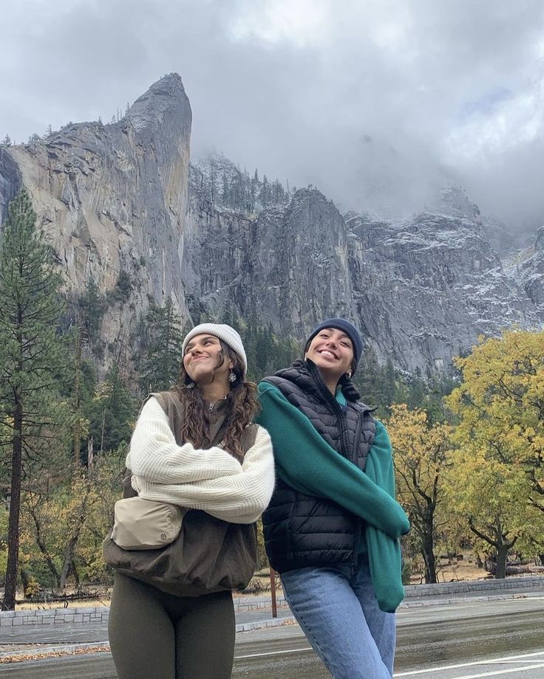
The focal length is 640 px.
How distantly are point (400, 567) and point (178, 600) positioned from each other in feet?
2.84

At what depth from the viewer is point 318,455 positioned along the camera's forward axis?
8.37 feet

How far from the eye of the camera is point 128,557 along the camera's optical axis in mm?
2225

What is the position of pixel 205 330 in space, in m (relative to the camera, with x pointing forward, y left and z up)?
(2.92, 0.31, 0.04)

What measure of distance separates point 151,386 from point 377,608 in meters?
60.3

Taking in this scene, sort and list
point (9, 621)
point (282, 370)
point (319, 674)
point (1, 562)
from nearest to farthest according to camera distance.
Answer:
point (282, 370), point (319, 674), point (9, 621), point (1, 562)

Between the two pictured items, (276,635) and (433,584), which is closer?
(276,635)

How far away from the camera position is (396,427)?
87.5 ft

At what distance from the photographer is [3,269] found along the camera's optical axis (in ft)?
68.4

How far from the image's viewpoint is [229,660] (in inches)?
90.9

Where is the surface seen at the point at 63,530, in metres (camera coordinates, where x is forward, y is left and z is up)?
(26.19, 8.54, -7.85)

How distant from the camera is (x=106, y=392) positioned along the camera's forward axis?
2222 inches

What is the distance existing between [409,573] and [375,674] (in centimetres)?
3307

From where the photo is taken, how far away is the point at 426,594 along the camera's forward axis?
74.4 ft

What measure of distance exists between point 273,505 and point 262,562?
30.0 metres

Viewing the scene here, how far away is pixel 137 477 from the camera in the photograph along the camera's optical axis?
7.72ft

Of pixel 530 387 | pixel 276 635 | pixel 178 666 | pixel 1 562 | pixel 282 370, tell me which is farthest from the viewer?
pixel 1 562

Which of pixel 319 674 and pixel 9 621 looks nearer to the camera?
pixel 319 674

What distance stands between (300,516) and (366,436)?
1.74 ft

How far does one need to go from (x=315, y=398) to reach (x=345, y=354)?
30 cm

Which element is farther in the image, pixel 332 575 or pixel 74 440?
pixel 74 440

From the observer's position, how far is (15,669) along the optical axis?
8.62m

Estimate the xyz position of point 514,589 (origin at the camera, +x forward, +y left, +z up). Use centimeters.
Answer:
(2220, -843, -871)
